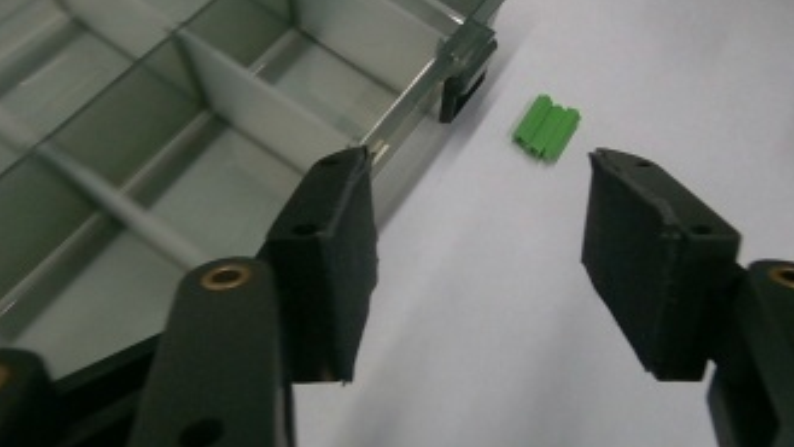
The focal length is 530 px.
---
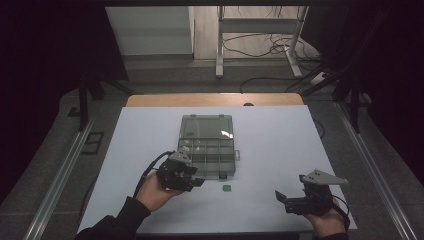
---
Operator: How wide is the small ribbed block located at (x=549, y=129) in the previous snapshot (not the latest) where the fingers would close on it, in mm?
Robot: The small ribbed block located at (x=549, y=129) in the previous snapshot (not the latest): about 20 mm.
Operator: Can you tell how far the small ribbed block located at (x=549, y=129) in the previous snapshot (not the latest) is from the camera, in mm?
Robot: That's 205 mm.
